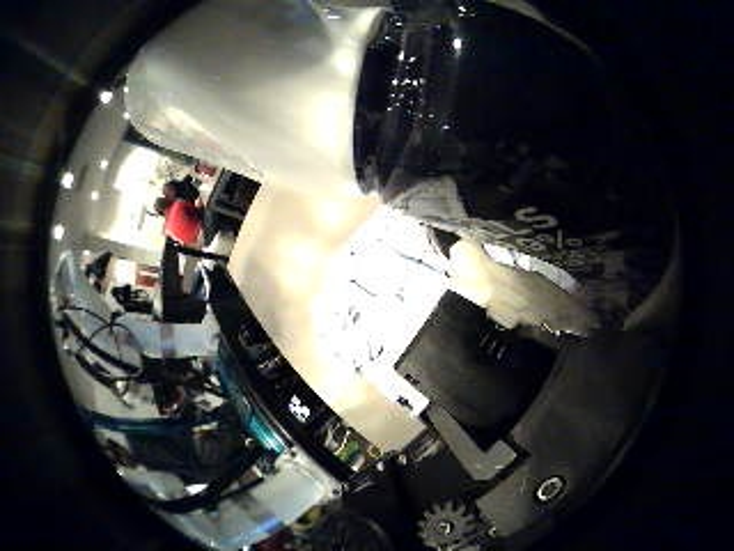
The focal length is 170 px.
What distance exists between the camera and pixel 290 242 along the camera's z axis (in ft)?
1.205

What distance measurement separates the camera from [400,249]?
7.07 inches

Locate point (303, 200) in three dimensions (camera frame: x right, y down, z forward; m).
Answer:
(-0.144, -0.164, 0.372)

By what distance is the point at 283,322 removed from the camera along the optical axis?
0.339 m

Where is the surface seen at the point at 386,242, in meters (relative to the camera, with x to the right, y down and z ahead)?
(0.022, -0.032, 0.185)

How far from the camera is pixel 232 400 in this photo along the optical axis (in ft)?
1.057

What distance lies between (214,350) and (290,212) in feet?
1.465

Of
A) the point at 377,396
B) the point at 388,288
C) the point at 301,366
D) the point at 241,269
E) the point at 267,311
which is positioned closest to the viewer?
the point at 388,288

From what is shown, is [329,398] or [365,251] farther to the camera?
[329,398]

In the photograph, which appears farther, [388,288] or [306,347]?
[306,347]

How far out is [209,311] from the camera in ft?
1.343

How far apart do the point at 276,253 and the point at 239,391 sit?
355 millimetres

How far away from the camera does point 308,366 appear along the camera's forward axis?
294mm

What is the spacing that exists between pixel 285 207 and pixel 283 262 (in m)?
0.147

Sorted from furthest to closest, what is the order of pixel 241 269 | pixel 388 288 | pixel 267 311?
pixel 241 269 → pixel 267 311 → pixel 388 288

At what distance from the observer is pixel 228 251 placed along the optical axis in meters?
1.642

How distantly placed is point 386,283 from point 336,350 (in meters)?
0.096

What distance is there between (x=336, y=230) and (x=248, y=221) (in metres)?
0.377

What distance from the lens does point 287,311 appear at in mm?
337

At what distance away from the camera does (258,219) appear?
458mm

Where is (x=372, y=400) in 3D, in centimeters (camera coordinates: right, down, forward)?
(1.0, 20.2, 23.4)

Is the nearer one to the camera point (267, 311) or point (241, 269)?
point (267, 311)

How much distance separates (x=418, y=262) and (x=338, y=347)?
0.130m
